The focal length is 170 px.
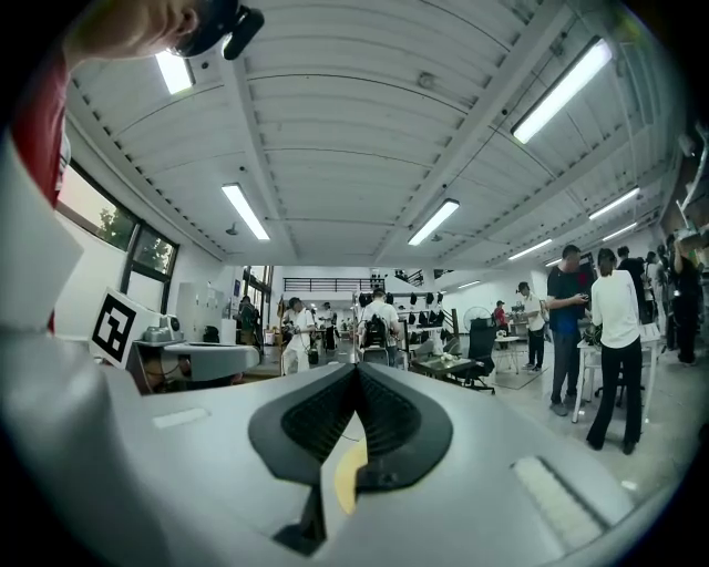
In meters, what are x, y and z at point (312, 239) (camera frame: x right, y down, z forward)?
(-0.870, -0.811, 3.227)

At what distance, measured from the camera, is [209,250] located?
2922mm

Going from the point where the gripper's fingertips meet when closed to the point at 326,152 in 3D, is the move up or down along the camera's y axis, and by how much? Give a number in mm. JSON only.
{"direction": "up", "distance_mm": 1341}

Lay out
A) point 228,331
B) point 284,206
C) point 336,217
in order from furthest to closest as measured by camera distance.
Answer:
point 228,331 → point 336,217 → point 284,206

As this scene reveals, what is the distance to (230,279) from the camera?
13.043 ft

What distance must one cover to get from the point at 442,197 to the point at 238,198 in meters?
2.566

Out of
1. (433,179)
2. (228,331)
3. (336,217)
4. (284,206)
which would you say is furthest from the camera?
(228,331)

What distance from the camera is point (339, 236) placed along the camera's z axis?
315.4cm

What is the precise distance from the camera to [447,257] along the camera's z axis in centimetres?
388.8

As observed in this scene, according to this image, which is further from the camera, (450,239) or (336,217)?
(450,239)

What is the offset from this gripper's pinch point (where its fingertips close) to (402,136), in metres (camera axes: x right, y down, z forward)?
(0.444, -1.411, 1.153)

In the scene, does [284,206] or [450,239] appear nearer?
[284,206]

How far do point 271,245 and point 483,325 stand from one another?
13.563 feet

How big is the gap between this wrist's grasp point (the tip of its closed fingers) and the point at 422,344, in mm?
3420

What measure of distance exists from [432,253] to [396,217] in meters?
1.882

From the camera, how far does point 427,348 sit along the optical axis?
2.873 meters

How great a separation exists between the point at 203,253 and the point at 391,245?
13.177ft

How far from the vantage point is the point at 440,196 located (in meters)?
2.047

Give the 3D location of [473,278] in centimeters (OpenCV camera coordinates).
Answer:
(331.0, -4.7, 415.2)

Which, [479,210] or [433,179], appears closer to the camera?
[433,179]

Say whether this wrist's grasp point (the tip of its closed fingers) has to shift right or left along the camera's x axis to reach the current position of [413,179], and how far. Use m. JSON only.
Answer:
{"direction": "right", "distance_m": 0.709}

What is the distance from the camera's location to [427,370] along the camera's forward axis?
1697mm

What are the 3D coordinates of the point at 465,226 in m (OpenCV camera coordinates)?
(2.048, -1.008, 2.720)

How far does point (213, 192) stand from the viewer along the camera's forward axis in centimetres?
165.5

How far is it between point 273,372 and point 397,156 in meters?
4.163

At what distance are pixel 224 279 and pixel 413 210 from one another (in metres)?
4.570

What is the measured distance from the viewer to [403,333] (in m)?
2.067
